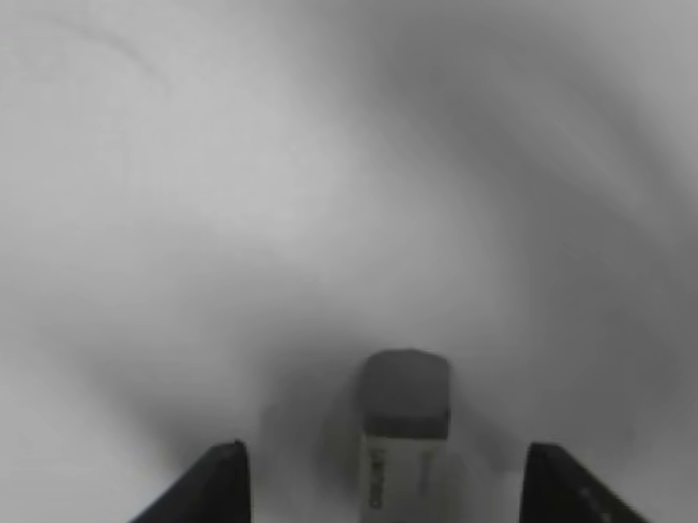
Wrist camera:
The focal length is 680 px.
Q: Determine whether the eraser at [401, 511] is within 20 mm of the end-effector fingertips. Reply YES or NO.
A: YES
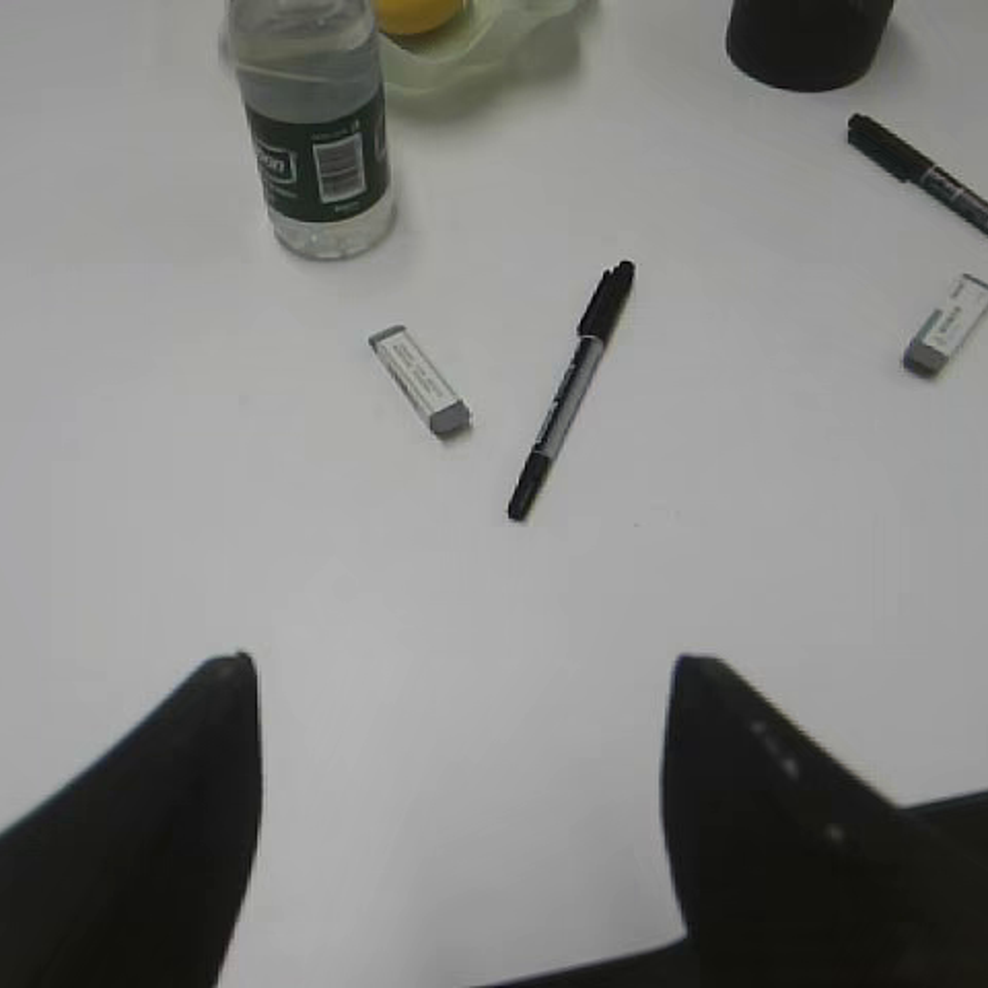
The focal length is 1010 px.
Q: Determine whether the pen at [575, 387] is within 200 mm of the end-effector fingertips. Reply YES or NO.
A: NO
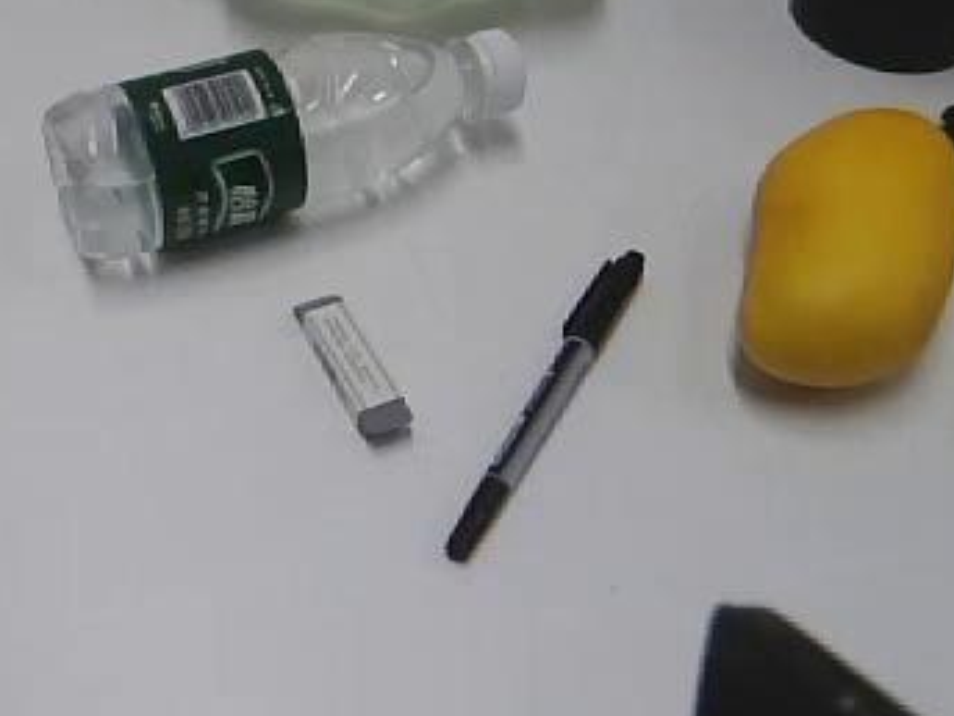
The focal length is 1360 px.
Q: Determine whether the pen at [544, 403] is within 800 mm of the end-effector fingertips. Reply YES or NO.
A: YES
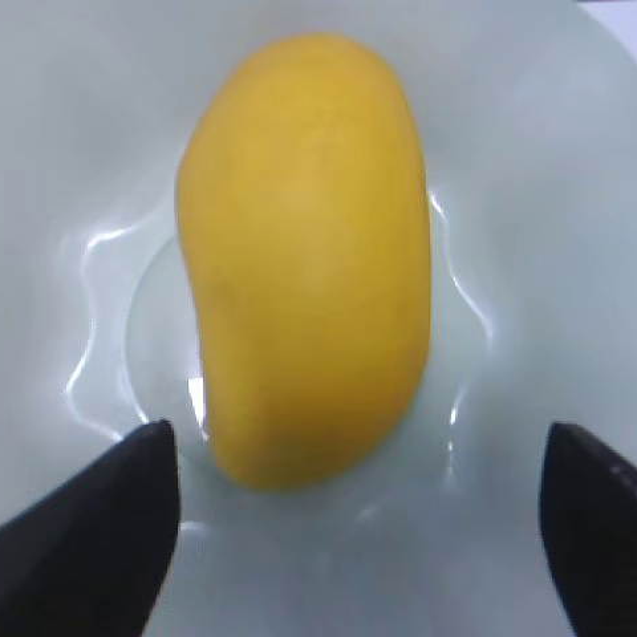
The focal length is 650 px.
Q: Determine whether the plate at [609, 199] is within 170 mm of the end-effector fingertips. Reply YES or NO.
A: YES
